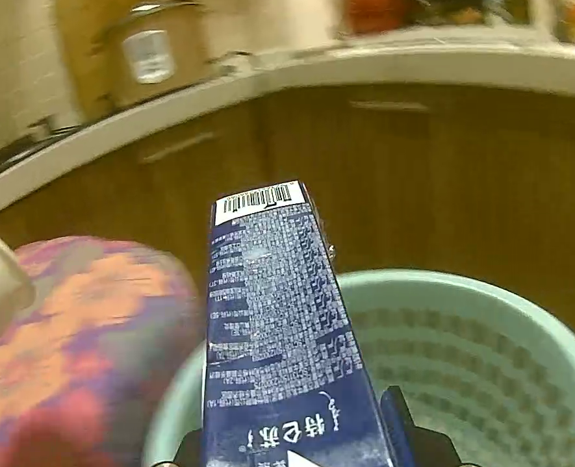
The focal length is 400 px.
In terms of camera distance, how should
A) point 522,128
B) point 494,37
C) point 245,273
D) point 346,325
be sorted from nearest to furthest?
point 346,325, point 245,273, point 522,128, point 494,37

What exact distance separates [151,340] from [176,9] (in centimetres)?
85.6

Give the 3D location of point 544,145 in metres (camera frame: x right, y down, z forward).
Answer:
(0.322, -0.127, 0.429)

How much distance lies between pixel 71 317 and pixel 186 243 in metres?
0.496

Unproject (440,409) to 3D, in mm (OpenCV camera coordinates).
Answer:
(141, 159, 322)

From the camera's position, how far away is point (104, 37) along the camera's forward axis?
2.732ft

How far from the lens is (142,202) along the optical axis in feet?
2.251

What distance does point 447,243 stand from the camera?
632 mm

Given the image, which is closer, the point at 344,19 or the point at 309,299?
the point at 309,299

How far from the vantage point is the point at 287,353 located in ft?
0.300

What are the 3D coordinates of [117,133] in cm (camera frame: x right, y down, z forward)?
(-28.5, -17.7, 62.0)

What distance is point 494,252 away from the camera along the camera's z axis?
561 millimetres

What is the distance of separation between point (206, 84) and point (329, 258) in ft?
2.240

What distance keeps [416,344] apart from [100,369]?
24.7cm

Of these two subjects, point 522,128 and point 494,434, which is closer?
point 494,434

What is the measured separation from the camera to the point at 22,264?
42.4cm

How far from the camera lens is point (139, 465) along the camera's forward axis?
18.6 cm

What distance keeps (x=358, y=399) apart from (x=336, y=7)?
98.0 cm

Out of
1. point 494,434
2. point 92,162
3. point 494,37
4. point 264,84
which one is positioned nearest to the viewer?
point 494,434

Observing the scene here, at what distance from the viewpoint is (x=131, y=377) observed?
0.212 metres

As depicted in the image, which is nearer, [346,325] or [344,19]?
[346,325]

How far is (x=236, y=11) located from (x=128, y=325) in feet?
4.389

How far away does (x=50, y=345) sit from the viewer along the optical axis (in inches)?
9.47
